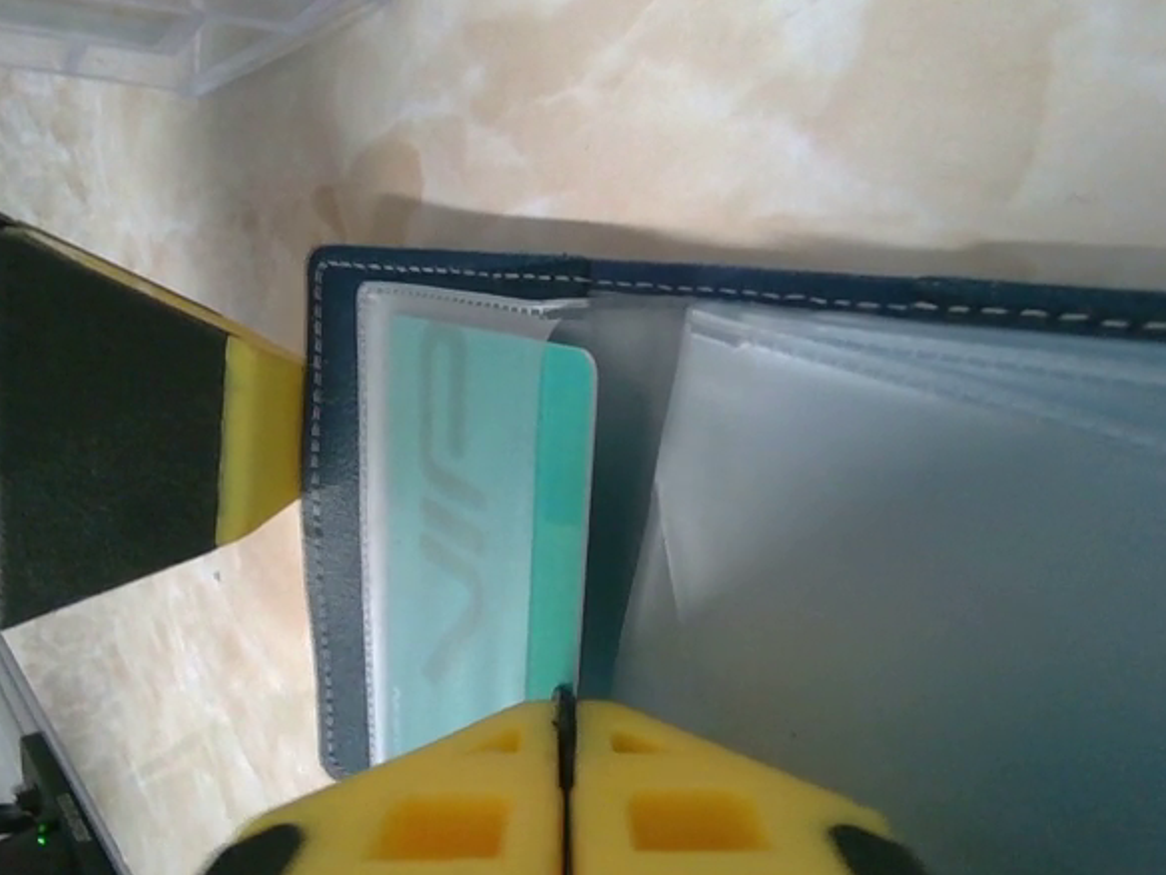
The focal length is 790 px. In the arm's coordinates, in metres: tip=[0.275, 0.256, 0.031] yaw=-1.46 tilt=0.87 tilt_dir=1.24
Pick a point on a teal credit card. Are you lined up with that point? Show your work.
Teal credit card: at (476, 524)
Where the gripper would land if lowered straight down: (640, 708)
Offset right in the image ≈ -0.027 m
Offset up in the image ≈ 0.021 m
Image right, in the arm's axes = (cos(yaw), sin(yaw)) = (cos(-1.46), sin(-1.46)) = (0.111, -0.994)
Image up, in the arm's axes = (-sin(yaw), cos(yaw)) = (0.994, 0.111)
Move = offset right * image right + offset up * image up = -0.027 * (0.111, -0.994) + 0.021 * (0.994, 0.111) = (0.018, 0.029) m
Goal = tip + move = (0.275, 0.256) + (0.018, 0.029) = (0.293, 0.285) m
Distance to move = sqrt(0.018^2 + 0.029^2) = 0.034 m
Lined up (within 0.02 m)? 0.034 >= 0.02, so no
